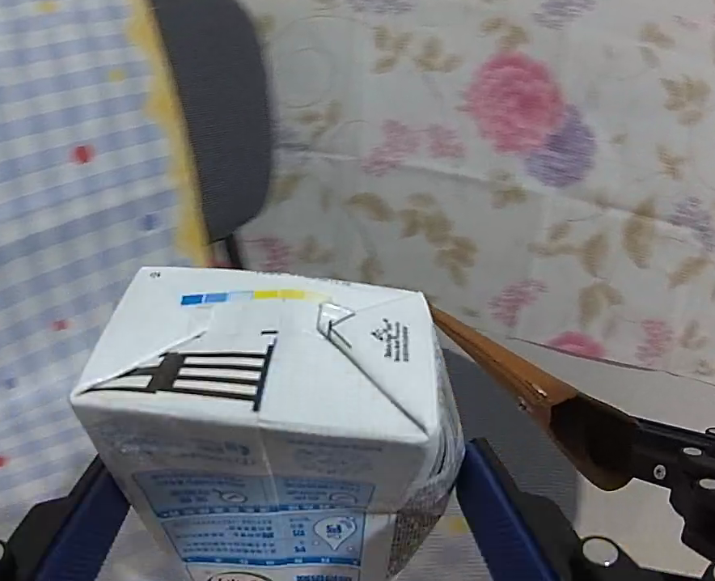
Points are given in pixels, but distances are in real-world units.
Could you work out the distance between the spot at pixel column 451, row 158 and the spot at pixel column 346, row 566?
0.489 meters.
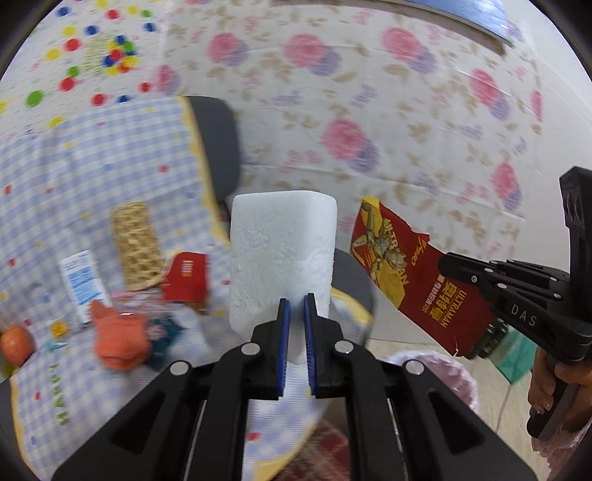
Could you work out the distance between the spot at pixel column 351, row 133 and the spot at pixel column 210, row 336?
0.540 meters.
